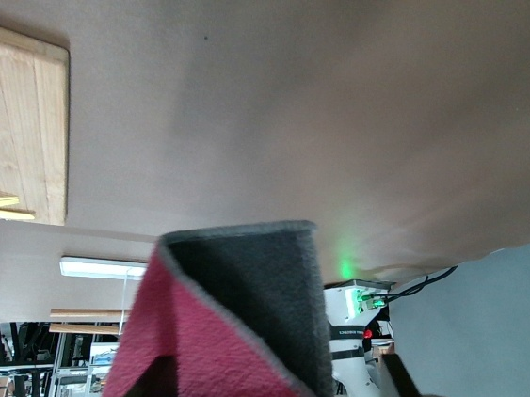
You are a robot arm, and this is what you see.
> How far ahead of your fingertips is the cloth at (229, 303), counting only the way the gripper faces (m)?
0.014m.
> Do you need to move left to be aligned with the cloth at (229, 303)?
Yes.
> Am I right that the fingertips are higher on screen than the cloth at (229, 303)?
No.
